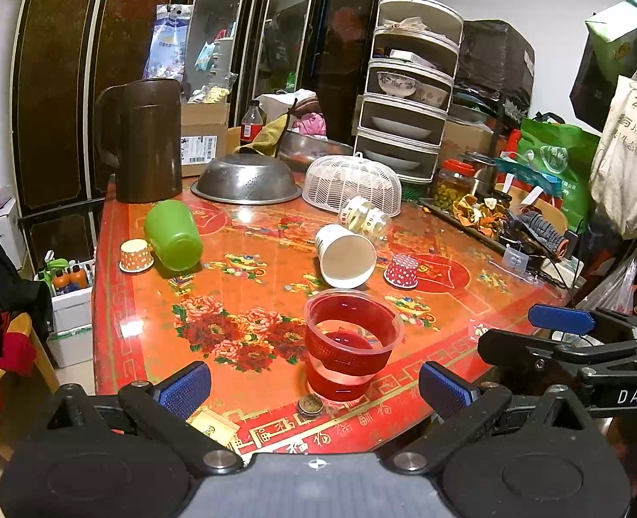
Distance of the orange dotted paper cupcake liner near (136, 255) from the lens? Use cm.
36.6 cm
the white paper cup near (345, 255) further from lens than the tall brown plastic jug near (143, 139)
No
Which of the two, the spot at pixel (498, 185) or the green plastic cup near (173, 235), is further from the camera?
The spot at pixel (498, 185)
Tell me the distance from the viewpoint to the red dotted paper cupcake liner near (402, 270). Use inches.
16.8 in
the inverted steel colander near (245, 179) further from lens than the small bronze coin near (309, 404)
Yes
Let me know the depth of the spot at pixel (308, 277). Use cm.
42.8 cm
